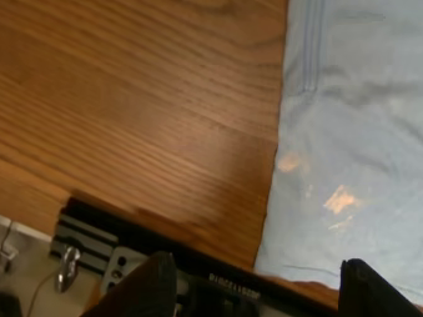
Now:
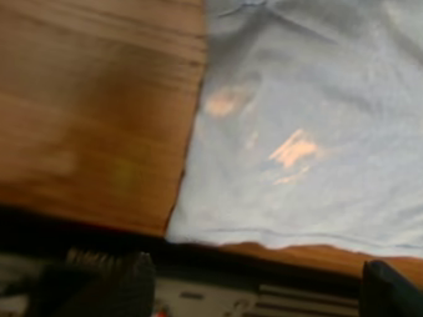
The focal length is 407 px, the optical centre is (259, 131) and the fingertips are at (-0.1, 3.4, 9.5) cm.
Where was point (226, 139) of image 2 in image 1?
[292, 190]
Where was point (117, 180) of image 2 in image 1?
[247, 228]
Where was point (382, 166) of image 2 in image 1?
[408, 218]
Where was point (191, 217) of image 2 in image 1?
[270, 253]
